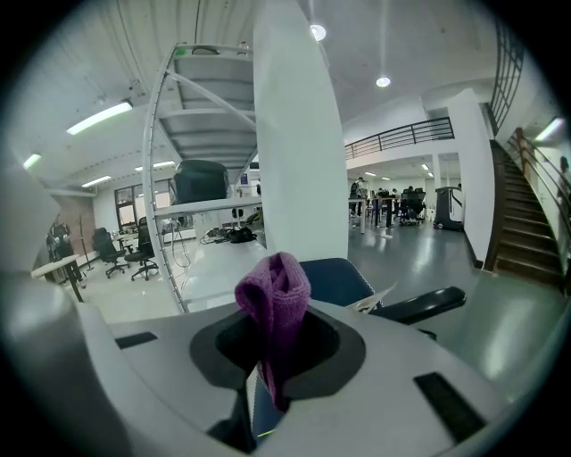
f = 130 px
Q: Say the depth of point (376,123). Use feet.
A: 12.3 feet.
Q: How far is point (278,328) from where the picture was taken, in feet?
A: 0.2 feet.
Q: Is point (392,228) at a shallower depth than point (325,157)? Yes or no?
A: No.
Q: between point (360,133) and point (171,143) which is further from camera
A: Point (360,133).
